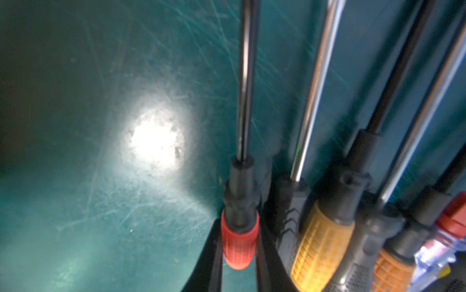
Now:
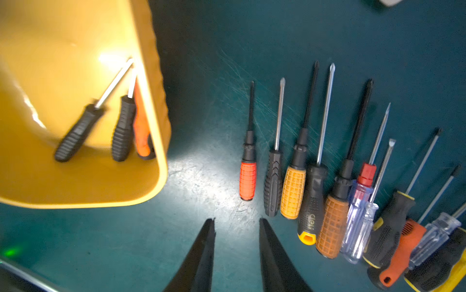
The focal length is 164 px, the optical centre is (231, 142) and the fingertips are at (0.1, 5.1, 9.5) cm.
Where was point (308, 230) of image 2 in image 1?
out of view
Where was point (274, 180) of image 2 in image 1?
[286, 241]
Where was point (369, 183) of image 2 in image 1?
[463, 232]
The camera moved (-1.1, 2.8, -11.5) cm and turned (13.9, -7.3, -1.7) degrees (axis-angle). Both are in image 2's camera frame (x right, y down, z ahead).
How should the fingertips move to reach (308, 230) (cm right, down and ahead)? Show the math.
Match in image 1: out of view, so can't triangulate
Estimated depth ≈ 17.9 cm
Right of the camera ≈ 8.4 cm
Down from the camera ≈ 9.0 cm
Offset = (right, down, depth) − fingertips = (8.4, 9.0, 17.9) − (0.1, 5.1, 9.5) = (8.3, 3.9, 8.4) cm
Between the fingers? no
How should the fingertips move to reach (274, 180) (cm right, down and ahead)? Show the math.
Match in image 1: (286, 241)
Lens distortion: small
Without the rotation = (286, 241) rotated by (-13.9, 7.3, 1.7) degrees = (321, 318)
Parallax in y = 318 − 180 = 138 px
Pixels from centre = 318 − 142 = 176 px
Depth = (focal length × move down − pixels from centre × move ahead) ÷ parallax = (164 × 2.8 − 176 × (-11.5)) ÷ 138 = (459.2 − (-2024)) ÷ 138 = 2483.2 ÷ 138 = 18.0 cm
Right of the camera ≈ 4.7 cm
Down from the camera ≈ 3.9 cm
Offset = (right, down, depth) − fingertips = (4.7, 3.9, 18.0) − (0.1, 5.1, 9.5) = (4.6, -1.2, 8.5) cm
Between the fingers? no
